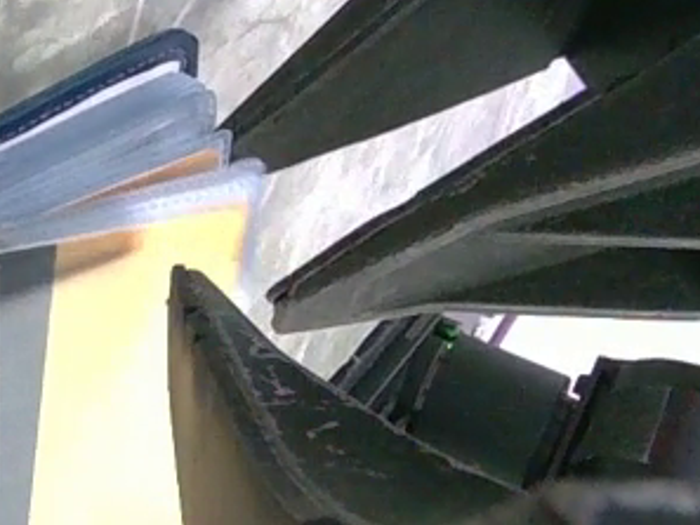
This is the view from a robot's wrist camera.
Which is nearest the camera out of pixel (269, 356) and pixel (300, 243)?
Pixel (269, 356)
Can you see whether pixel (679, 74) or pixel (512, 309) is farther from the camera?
Pixel (512, 309)
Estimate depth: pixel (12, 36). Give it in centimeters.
16 centimetres
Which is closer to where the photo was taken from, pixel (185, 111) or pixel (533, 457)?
Pixel (185, 111)
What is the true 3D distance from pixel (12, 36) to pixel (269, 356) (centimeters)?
8 centimetres
